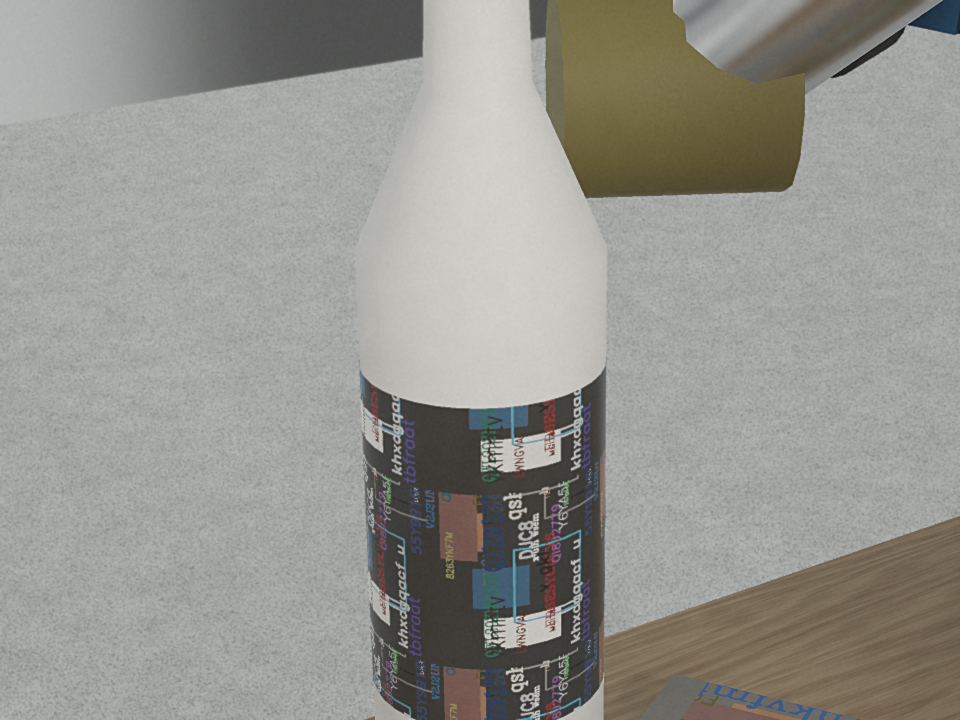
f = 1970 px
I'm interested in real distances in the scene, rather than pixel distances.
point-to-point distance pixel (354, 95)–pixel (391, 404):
4.45 metres
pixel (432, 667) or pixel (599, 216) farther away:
pixel (599, 216)
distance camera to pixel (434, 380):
0.57 metres
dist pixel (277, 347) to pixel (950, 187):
1.59 metres
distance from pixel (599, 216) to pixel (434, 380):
3.48 metres
